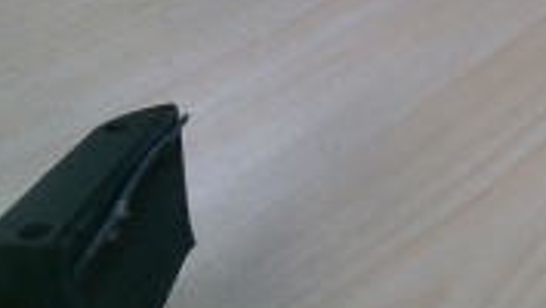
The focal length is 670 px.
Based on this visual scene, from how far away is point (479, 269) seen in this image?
0.15m

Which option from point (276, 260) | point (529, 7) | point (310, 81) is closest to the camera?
point (276, 260)

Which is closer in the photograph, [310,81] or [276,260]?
[276,260]

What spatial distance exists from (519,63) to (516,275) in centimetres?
6.3

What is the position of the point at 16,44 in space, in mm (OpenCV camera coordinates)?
(-57, -25, 156)

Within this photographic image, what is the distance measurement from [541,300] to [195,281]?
0.262 feet

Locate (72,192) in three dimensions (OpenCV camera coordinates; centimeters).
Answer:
(-2.1, 0.4, 7.5)

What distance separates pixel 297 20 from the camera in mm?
174

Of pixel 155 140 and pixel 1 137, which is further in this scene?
pixel 1 137

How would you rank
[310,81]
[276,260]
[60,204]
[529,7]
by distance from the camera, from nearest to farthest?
[60,204], [276,260], [310,81], [529,7]

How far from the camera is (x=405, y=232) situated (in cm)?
15.5

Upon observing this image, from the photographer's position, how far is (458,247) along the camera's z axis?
0.15m

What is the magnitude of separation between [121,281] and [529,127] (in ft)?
0.43

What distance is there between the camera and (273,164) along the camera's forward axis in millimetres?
156

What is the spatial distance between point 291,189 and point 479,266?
48 millimetres

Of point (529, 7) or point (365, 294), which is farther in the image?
point (529, 7)

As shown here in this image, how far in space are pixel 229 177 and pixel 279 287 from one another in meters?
0.03

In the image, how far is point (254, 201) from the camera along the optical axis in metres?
0.15

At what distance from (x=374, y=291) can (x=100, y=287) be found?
0.09 meters

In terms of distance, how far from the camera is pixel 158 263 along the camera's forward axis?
0.292ft

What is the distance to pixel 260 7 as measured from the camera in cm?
17.4

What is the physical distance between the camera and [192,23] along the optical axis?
0.17m

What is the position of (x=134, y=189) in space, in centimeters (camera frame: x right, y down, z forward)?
(-1.6, 0.4, 8.1)
